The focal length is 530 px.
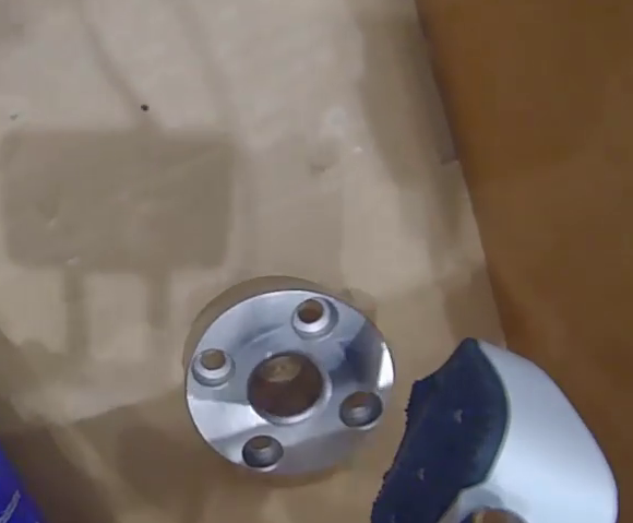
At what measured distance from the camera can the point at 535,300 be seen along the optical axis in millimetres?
151

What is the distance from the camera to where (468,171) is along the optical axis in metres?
0.160

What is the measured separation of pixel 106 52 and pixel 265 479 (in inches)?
5.66

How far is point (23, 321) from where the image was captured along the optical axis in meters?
0.149

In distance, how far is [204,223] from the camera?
0.152 metres

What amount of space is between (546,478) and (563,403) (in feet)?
0.050

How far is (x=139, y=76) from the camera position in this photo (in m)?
0.141

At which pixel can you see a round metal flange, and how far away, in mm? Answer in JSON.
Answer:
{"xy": [290, 387], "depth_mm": 149}

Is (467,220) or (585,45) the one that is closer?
(585,45)

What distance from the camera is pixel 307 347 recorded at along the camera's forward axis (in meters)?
0.140

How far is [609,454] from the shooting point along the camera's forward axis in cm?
14.1

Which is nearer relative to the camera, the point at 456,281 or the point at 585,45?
the point at 585,45

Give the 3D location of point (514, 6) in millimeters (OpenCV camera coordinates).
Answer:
(36, -48, 114)

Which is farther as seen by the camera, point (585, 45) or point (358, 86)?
point (358, 86)

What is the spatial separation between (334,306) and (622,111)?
0.070m

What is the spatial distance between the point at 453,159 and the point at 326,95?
4.0cm

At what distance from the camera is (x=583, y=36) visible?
100 mm

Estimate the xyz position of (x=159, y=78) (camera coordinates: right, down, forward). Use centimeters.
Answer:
(-4.2, -5.0, 14.2)
